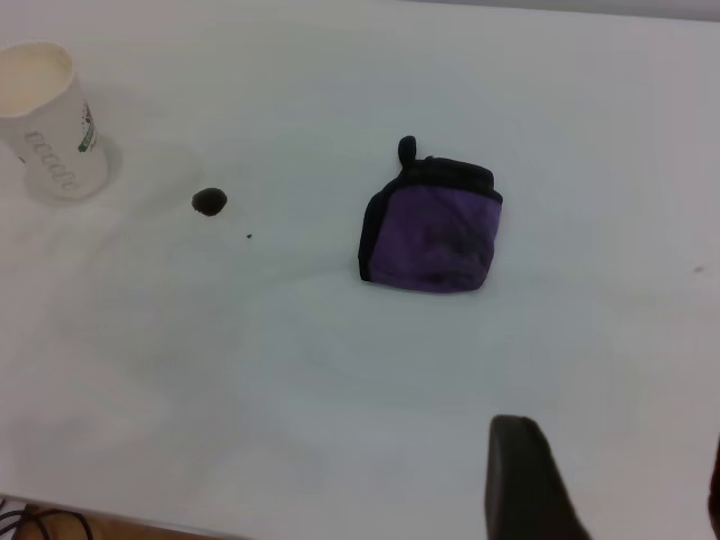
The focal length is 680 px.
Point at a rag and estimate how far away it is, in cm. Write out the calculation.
Pixel: (434, 228)
Edges: (367, 205), (497, 228)
Apparent size = sqrt((497 - 367)^2 + (228 - 205)^2) = 132 px
Real size ≈ 11.2 cm
Distance from the camera = focal length * real size / apparent size = 680 * 11.2 / 132 = 57.7 cm
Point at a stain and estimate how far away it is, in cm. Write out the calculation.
Pixel: (208, 201)
Edges: (191, 202), (226, 202)
Apparent size = 226 - 191 = 35 px
Real size ≈ 3.1 cm
Distance from the camera = focal length * real size / apparent size = 680 * 3.1 / 35 = 60.2 cm
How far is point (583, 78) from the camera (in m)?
0.67
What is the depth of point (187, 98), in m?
0.69
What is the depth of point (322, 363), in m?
0.52
